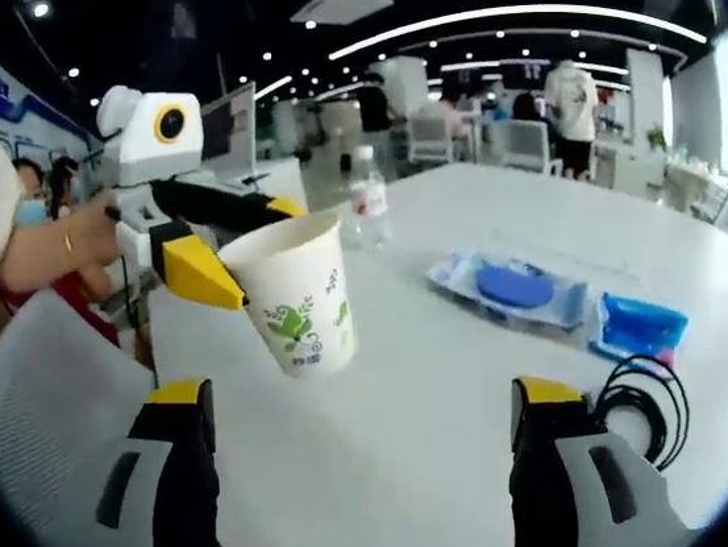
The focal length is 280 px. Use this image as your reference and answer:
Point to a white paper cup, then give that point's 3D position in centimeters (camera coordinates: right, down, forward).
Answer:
(292, 295), at (-3.2, 1.0, 12.2)

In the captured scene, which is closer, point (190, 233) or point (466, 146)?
point (190, 233)

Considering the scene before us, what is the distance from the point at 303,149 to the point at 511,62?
3.716 metres

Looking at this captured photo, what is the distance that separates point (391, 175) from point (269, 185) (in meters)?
2.131

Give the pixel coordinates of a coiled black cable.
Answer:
(645, 398)

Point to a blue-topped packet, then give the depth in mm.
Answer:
(510,289), 314 mm

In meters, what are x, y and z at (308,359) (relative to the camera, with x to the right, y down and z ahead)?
(-0.029, 0.046, 0.142)

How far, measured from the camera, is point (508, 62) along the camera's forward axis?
80.80 inches

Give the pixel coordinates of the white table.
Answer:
(461, 385)

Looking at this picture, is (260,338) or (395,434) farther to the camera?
(260,338)

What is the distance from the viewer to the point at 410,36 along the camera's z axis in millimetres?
3699

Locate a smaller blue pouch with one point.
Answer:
(643, 324)

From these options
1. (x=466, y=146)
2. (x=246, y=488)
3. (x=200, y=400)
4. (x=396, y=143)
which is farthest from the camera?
(x=396, y=143)

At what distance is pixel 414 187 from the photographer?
798 millimetres

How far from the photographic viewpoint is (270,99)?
4283 mm

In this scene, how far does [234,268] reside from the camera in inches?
4.45

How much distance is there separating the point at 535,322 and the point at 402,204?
471 millimetres

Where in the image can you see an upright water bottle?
[365, 198]

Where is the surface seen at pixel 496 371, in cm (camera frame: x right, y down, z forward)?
(12.7, 9.4, 23.4)

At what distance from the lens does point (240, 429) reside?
0.700 feet

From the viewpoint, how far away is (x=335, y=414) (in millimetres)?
224

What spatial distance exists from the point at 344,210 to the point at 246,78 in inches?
210.95

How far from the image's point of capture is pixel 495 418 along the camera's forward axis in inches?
7.58
